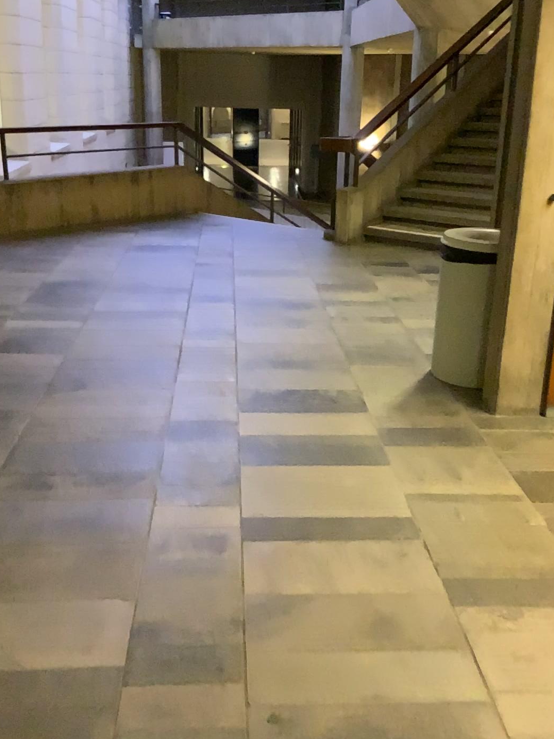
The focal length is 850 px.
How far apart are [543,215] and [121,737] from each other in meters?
2.68

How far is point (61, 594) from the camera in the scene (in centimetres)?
247

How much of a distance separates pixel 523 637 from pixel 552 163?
2.04 meters

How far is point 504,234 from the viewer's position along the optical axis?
12.7 feet

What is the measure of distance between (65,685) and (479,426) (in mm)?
2243

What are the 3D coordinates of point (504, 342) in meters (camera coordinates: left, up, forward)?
(-1.03, 0.12, 3.86)

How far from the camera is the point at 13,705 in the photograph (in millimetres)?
2026

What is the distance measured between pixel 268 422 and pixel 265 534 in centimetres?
95

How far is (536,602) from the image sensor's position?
2.49 m

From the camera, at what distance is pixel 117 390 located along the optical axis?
403 centimetres

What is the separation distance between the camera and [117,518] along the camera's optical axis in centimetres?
289

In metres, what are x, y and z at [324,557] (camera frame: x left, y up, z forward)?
(-0.15, -0.59, 2.68)

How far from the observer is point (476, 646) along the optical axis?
2287mm

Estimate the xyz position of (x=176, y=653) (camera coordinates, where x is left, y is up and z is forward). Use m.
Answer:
(0.26, -0.74, 2.22)

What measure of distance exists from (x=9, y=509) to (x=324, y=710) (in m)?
1.41

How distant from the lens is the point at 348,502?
3.04 meters

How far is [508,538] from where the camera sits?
9.29 ft
